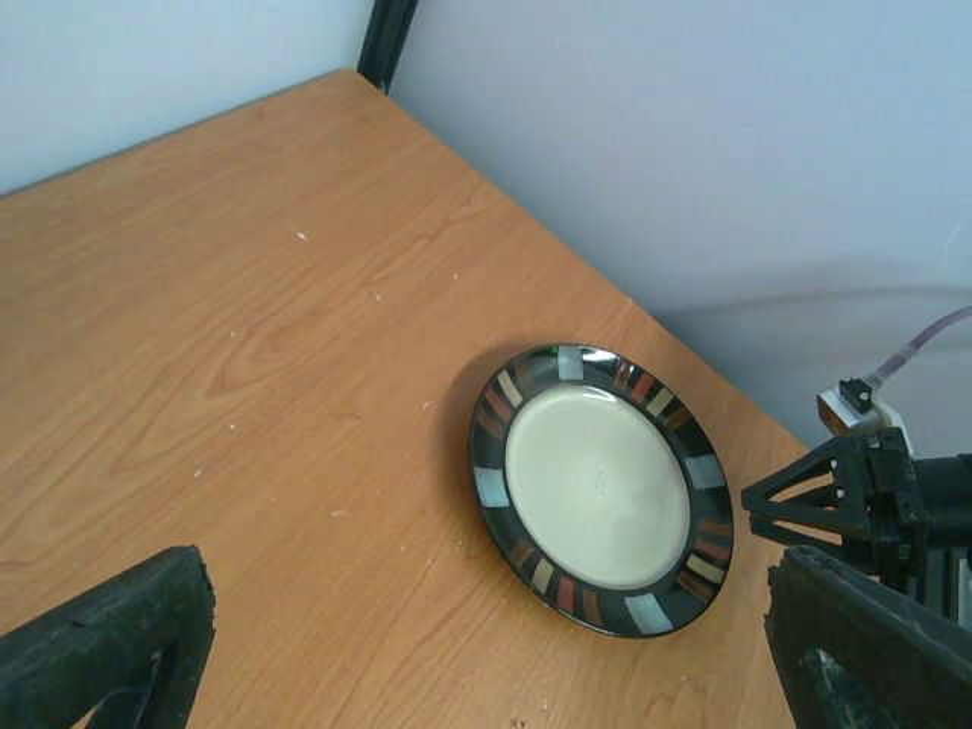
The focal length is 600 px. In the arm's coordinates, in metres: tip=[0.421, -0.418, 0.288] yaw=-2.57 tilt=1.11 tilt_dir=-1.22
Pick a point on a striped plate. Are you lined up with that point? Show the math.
Striped plate: at (656, 608)
Spot straight below the gripper: (274, 725)
Gap right in the picture ~ 0.232 m
Gap up in the picture ~ 0.076 m
Picture right, in the arm's axes = (cos(yaw), sin(yaw)) = (cos(-2.57), sin(-2.57)) = (-0.841, -0.541)
Picture up, in the arm's axes = (-sin(yaw), cos(yaw)) = (0.541, -0.841)
Move = gap right * picture right + gap up * picture up = 0.232 * (-0.841, -0.541) + 0.076 * (0.541, -0.841) = (-0.154, -0.189) m
Target = tip + move = (0.421, -0.418) + (-0.154, -0.189) = (0.267, -0.607) m
Length of the move = sqrt((-0.154)**2 + (-0.189)**2) = 0.244 m
Lined up (within 0.02 m)? 0.244 >= 0.02, so no
